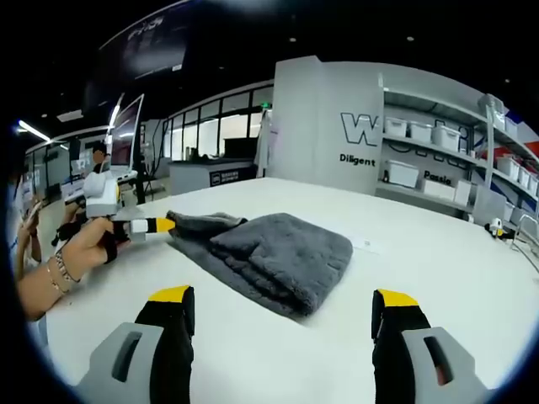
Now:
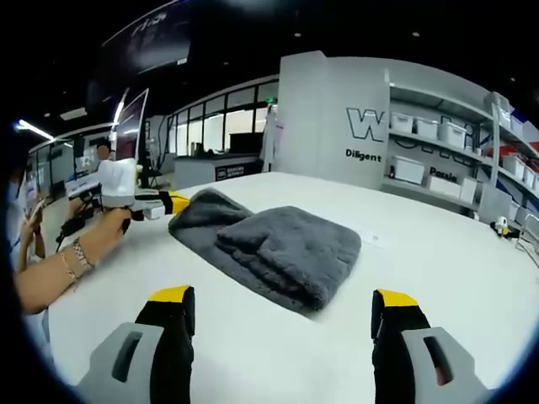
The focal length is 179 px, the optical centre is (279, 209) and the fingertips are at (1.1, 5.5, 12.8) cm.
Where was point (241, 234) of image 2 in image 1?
[233, 241]
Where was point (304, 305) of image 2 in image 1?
[294, 311]
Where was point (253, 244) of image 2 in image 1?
[245, 251]
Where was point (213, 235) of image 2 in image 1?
[207, 242]
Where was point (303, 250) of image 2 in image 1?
[294, 257]
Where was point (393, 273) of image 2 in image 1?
[385, 277]
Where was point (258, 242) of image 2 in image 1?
[249, 249]
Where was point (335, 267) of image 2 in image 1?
[325, 273]
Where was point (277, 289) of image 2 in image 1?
[268, 296]
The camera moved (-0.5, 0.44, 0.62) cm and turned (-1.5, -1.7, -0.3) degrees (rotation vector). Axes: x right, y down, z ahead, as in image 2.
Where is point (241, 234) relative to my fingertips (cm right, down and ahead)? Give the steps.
Match in image 1: (233, 241)
Lens distortion: small
Without the rotation = (233, 241) rotated by (1.5, 1.7, 0.3) degrees = (239, 236)
Disparity in x = 239 - 241 = -2 px, too small to triangulate
Depth ≈ 25.7 cm
Right of the camera ≈ -5.7 cm
Down from the camera ≈ 3.7 cm
From the fingertips = (right, down, depth) - fingertips = (-5.7, 3.7, 25.7) - (1.1, 5.5, 12.8) = (-6.8, -1.8, 12.9) cm
Between the fingers? no
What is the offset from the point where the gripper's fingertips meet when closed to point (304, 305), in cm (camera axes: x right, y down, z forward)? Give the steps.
Match in image 1: (294, 311)
Lens distortion: too large to triangulate
Depth ≈ 17.9 cm
Right of the camera ≈ 2.8 cm
Down from the camera ≈ 10.8 cm
From the fingertips = (right, down, depth) - fingertips = (2.8, 10.8, 17.9) - (1.1, 5.5, 12.8) = (1.7, 5.3, 5.1) cm
Between the fingers? no
